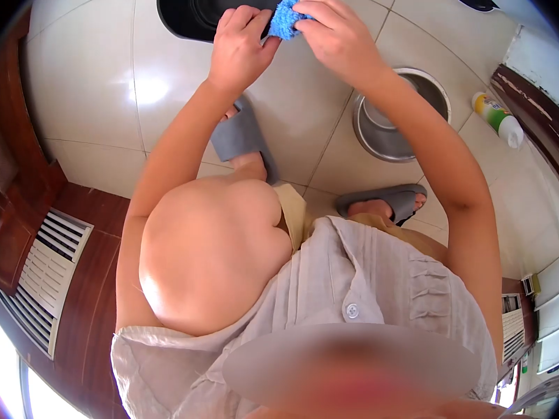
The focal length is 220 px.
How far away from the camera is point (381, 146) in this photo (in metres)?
0.38

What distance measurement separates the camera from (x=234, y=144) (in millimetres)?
430

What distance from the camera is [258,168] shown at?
0.45 m

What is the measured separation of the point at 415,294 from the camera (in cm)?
16.3

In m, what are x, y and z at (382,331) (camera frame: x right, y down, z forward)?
(0.085, 0.100, 0.142)

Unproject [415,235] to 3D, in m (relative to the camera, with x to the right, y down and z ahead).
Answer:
(0.234, 0.042, 0.316)

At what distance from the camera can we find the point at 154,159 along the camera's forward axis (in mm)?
237

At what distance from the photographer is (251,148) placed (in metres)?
0.45

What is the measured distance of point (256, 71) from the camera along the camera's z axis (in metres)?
0.24

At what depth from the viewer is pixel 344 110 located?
1.347 ft

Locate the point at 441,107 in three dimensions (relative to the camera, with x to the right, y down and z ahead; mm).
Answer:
(298, -192, 279)

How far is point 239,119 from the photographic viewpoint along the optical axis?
16.12 inches

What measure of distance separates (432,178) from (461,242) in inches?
3.62

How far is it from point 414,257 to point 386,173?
1.289 ft

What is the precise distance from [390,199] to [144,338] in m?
0.58

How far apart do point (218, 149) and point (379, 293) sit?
1.340ft
